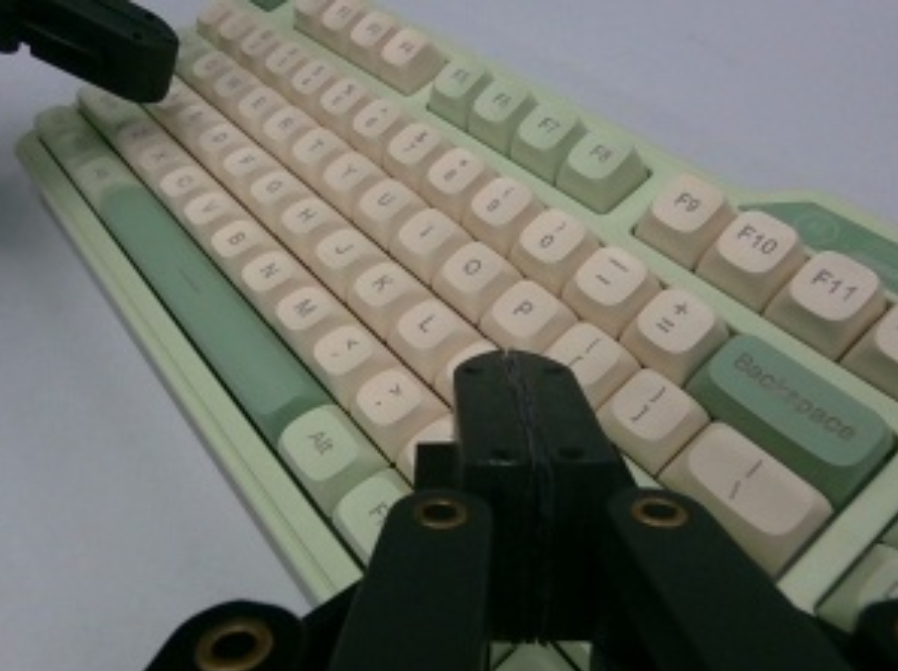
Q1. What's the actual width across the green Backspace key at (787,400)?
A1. Around 18 millimetres

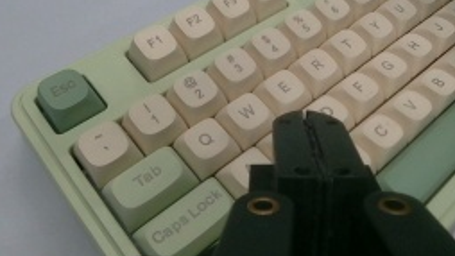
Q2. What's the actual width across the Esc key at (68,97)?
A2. Around 20 millimetres

